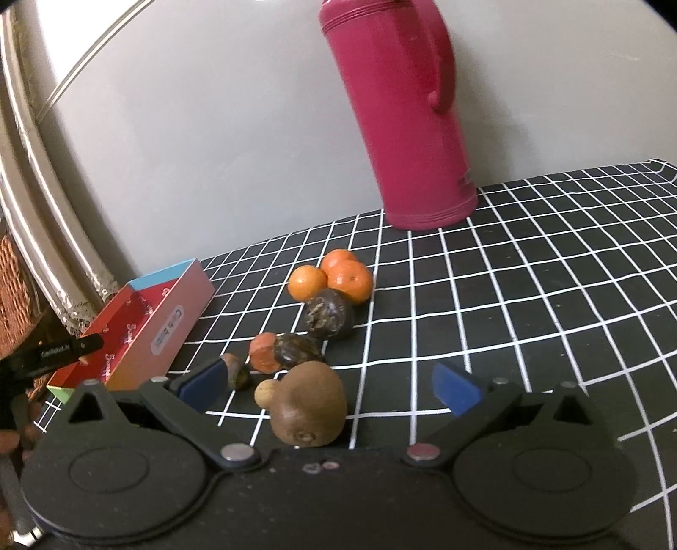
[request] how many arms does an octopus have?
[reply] eight
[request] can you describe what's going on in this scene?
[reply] a gripper is reaching over a table covered with a checked cloth, with a small group of fruit and other roundish items in front of it. a tall reddish-pink flask stands behind them near a pale wall, and a colorful open box sits off to the left.
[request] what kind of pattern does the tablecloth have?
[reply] it has a grid of thin white lines on a black background.
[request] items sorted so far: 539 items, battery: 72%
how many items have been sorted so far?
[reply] 539 items
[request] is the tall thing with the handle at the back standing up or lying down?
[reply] standing upright
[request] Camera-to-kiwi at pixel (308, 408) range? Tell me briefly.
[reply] Roughly 17 cm from the viewpoint.
